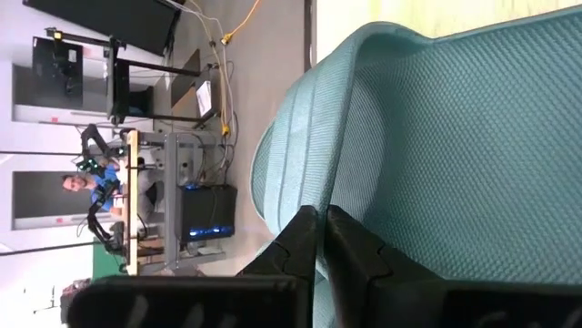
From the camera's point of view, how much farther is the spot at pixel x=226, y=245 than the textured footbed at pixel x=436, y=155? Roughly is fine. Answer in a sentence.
The gap is 272 cm.
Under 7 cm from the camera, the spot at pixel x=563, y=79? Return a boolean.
False
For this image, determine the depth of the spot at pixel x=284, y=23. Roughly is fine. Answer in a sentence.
It's roughly 200 cm from the lens.
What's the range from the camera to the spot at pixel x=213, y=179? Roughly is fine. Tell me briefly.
Approximately 289 cm.
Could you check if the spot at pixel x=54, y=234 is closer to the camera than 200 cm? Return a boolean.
False
